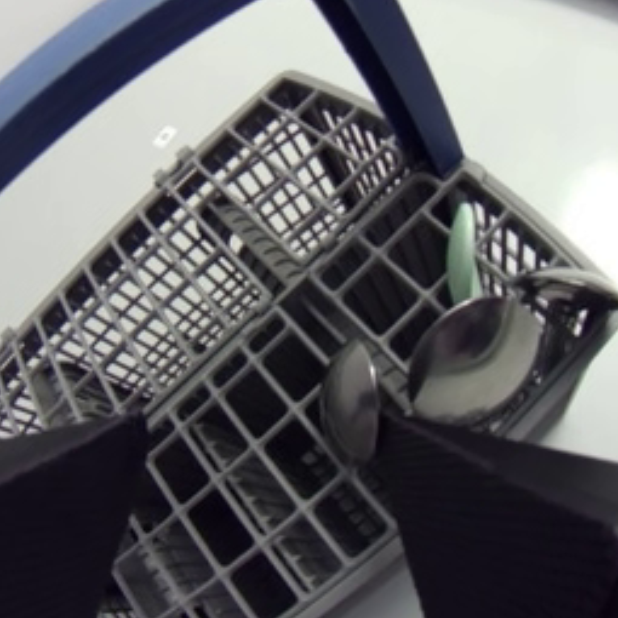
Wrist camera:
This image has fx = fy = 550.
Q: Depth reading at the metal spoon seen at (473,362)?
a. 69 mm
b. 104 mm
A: b
